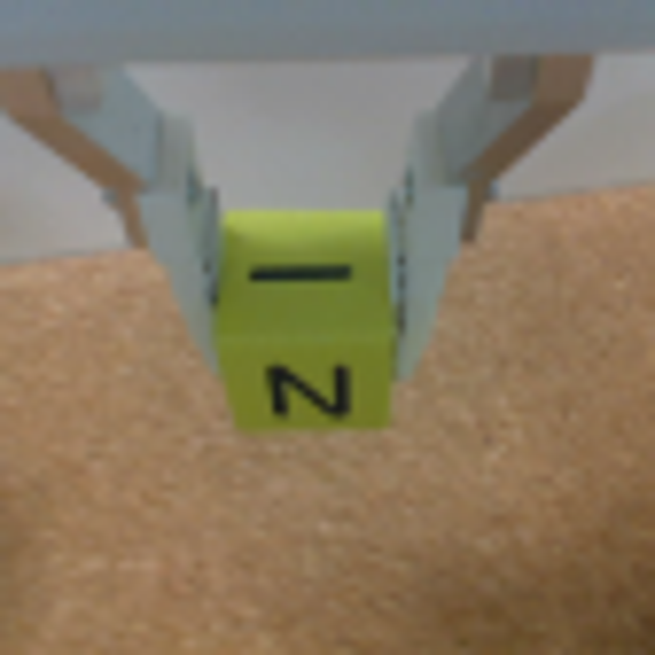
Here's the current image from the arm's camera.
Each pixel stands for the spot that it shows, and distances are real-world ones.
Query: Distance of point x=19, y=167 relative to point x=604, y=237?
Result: That's roughly 0.302 m.
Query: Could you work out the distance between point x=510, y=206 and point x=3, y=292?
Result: Estimated: 0.272 m.
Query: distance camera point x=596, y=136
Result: Roughly 0.432 m from the viewpoint.
